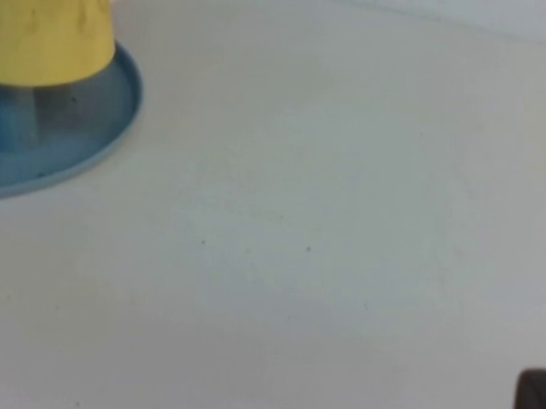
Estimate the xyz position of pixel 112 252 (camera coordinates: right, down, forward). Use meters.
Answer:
(-0.077, 0.023, 0.354)

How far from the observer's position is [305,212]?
401 millimetres

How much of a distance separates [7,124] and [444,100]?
290 millimetres

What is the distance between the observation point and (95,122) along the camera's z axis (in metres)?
0.43

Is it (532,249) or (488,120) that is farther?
(488,120)

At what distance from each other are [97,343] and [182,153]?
0.470ft

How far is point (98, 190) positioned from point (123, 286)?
7.0 centimetres

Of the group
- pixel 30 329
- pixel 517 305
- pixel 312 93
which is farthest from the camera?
pixel 312 93

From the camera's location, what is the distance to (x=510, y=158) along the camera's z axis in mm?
473

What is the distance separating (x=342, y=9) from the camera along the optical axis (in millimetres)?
601

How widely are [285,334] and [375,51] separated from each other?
29.1 centimetres

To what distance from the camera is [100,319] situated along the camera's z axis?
0.32 meters

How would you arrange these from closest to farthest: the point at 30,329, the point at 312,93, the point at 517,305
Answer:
the point at 30,329, the point at 517,305, the point at 312,93

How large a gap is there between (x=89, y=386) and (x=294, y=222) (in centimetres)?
14.5

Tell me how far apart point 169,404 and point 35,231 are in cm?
11.6

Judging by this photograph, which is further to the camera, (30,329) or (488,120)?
(488,120)

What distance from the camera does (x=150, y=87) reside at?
46.9cm

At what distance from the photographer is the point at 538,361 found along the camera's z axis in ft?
1.14

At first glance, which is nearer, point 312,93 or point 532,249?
point 532,249

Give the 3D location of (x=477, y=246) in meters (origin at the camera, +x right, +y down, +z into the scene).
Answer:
(0.113, 0.023, 0.403)

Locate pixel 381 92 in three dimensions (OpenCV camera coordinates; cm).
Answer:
(7.5, -7.8, 51.0)

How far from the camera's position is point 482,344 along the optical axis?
1.148 ft

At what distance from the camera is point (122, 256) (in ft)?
1.16
